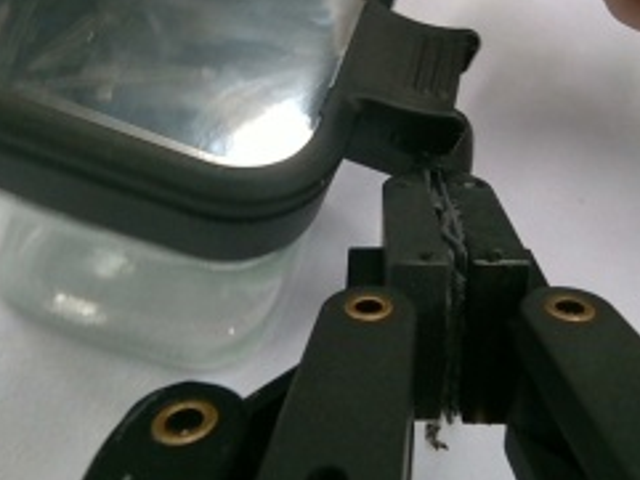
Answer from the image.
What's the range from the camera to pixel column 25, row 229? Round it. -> 6 inches
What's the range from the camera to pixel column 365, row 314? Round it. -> 3 inches
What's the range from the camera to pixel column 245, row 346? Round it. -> 6 inches
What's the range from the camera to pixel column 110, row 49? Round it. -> 4 inches
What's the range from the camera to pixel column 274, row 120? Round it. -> 4 inches
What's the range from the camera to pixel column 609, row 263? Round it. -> 8 inches
